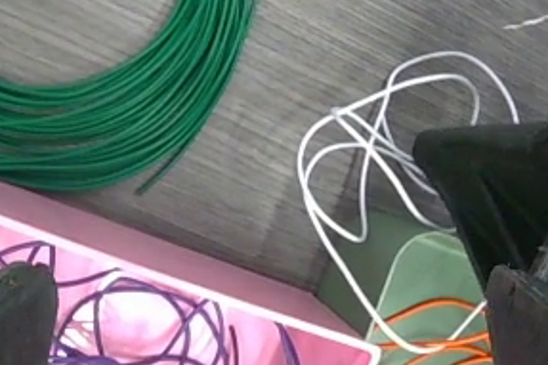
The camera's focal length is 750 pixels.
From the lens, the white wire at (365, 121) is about 31cm away.
